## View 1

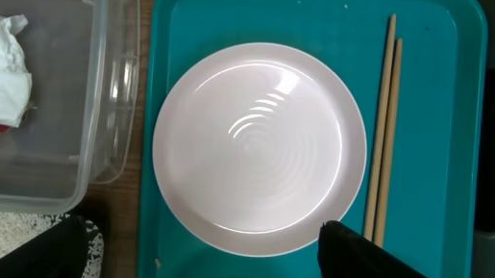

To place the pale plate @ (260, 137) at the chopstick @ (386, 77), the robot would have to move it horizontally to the right in the image.
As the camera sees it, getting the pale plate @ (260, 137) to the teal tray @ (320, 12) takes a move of 58 millimeters to the right, 117 millimeters up and 3 millimeters forward.
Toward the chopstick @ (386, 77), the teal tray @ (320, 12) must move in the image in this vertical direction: down.
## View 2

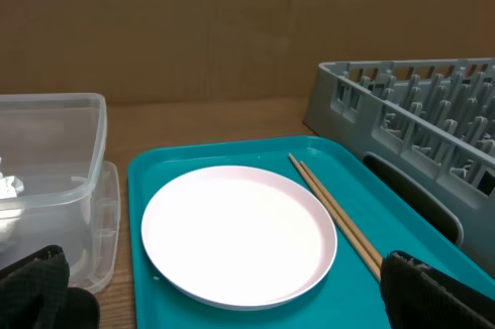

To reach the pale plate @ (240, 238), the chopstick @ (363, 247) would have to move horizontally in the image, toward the left.
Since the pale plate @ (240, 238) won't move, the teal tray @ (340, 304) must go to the left in the image to meet it.
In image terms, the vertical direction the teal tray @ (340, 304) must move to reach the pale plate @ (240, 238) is up.
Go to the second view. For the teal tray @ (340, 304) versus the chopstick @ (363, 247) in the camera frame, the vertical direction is down.
